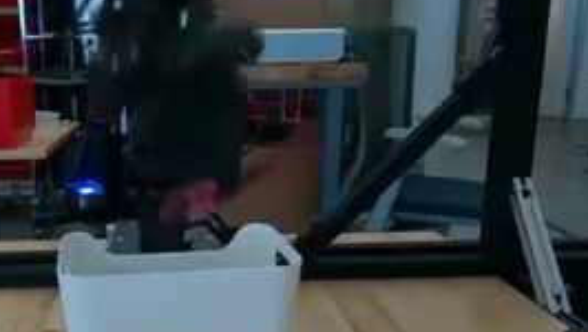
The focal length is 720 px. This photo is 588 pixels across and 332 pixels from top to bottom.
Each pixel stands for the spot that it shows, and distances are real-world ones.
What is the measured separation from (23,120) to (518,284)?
1.811m

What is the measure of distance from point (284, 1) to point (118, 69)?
7.285ft

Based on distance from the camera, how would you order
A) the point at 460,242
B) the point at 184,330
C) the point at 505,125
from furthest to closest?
1. the point at 460,242
2. the point at 505,125
3. the point at 184,330

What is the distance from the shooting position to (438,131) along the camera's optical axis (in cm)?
77.9

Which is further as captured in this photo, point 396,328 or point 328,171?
point 328,171

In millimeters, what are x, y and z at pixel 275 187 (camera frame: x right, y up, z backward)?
(-75, -78, -2593)

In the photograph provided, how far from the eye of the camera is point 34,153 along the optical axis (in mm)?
2060

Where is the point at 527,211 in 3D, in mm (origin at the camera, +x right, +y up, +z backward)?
(237, -50, -786)

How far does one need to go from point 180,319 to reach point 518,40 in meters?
0.453

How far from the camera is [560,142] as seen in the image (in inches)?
222.39

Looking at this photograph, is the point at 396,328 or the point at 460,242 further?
the point at 460,242

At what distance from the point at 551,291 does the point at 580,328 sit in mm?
78

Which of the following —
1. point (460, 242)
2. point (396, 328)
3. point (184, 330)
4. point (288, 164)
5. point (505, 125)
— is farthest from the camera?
point (288, 164)

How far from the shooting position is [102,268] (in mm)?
640

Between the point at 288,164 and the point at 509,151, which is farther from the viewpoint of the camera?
the point at 288,164

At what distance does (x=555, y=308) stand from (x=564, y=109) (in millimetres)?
5166

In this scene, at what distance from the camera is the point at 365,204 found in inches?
30.71

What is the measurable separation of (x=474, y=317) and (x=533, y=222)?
0.471 feet

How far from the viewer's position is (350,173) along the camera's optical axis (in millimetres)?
2718

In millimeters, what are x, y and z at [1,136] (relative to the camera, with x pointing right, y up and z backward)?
(-904, 98, -2134)

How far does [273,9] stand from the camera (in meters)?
2.669

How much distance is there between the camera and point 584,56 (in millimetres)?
5555

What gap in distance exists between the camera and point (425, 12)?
5.062 m
